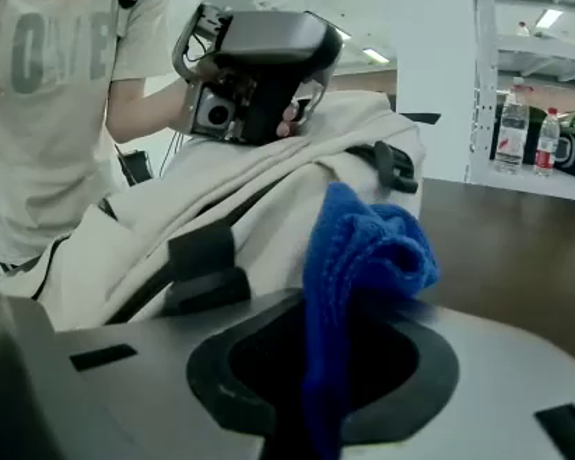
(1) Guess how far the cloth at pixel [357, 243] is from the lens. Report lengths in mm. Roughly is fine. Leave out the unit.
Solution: 89
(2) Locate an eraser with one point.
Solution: not visible
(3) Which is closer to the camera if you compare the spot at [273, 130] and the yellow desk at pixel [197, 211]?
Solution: yellow desk not found
